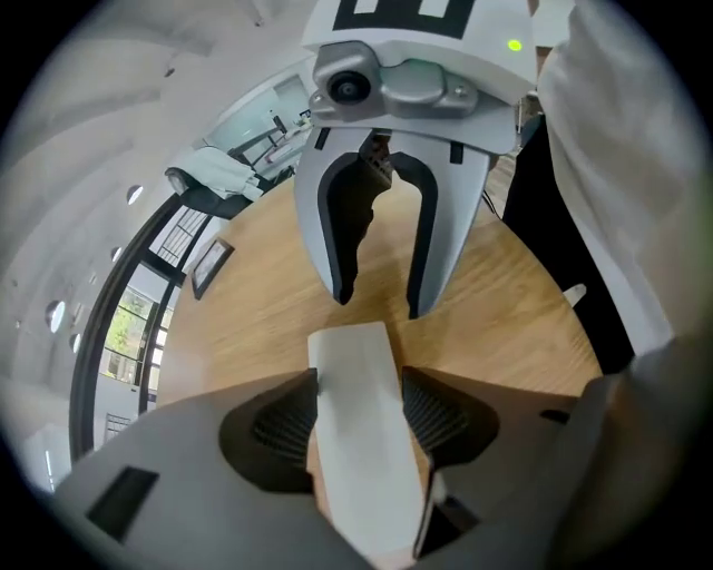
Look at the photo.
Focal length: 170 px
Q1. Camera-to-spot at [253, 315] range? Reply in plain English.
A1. I'd estimate 21.2 centimeters.

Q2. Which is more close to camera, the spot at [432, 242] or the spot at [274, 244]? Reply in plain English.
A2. The spot at [432, 242], I think.

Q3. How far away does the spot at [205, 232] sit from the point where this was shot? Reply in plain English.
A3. The depth is 74.5 centimeters.

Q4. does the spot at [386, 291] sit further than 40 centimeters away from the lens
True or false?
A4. false

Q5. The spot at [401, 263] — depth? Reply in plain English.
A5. 17.0 centimeters from the camera.

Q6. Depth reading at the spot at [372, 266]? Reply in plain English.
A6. I'd estimate 18.0 centimeters.

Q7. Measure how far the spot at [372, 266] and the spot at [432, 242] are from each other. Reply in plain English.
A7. They're about 9.2 centimeters apart.

